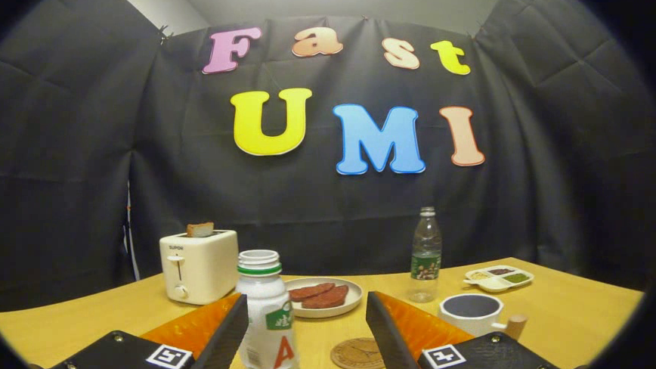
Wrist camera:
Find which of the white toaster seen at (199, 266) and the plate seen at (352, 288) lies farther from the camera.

plate

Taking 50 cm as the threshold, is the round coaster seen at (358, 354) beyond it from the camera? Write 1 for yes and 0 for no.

0

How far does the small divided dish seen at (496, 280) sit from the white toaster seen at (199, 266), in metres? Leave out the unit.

0.644

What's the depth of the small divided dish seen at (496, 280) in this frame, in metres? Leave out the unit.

0.435

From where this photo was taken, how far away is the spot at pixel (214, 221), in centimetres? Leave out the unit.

79.3

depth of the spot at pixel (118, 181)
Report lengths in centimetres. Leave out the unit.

72.0

